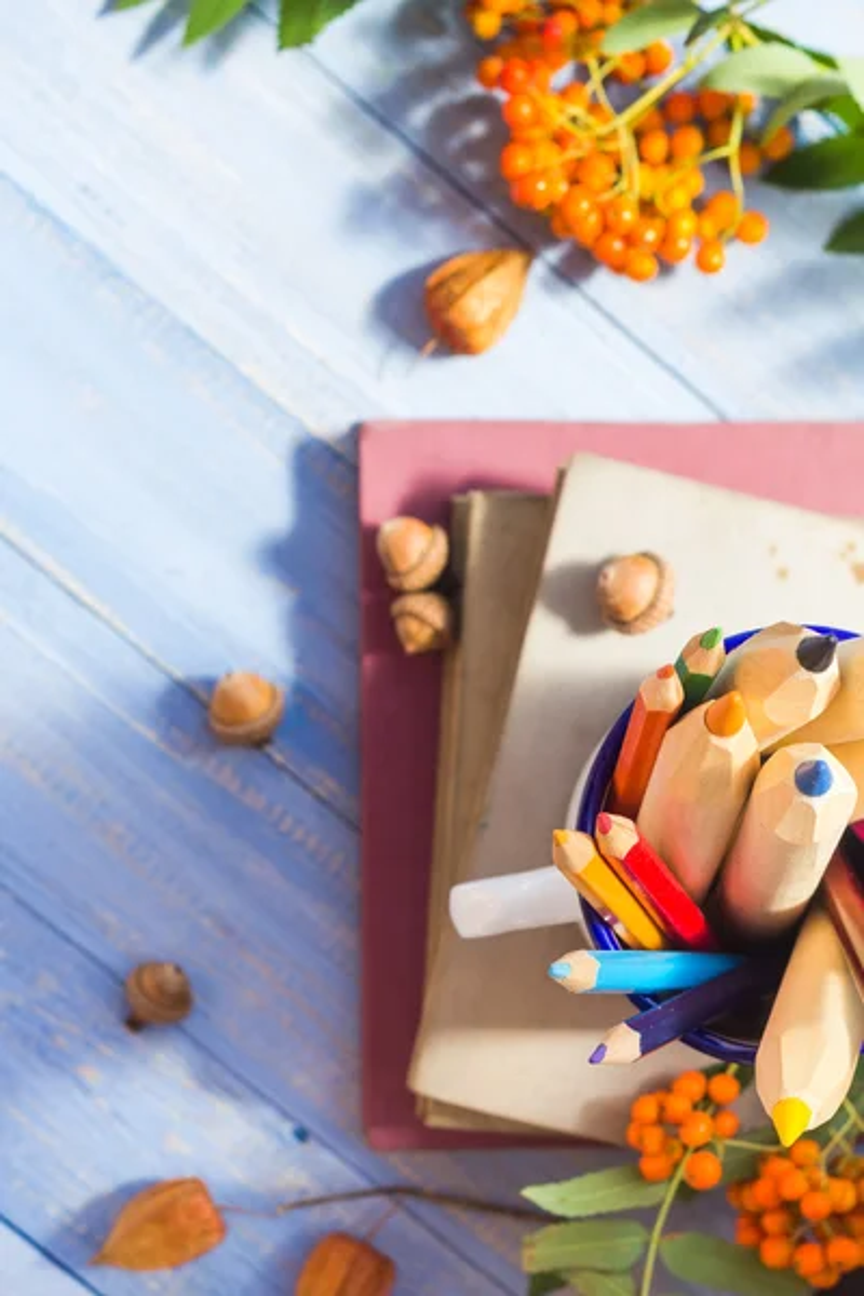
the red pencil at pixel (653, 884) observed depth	44 cm
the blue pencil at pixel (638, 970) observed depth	44 cm
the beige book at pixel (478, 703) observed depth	57 cm
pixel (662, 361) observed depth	60 cm
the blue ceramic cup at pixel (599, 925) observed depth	46 cm
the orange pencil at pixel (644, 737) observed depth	45 cm
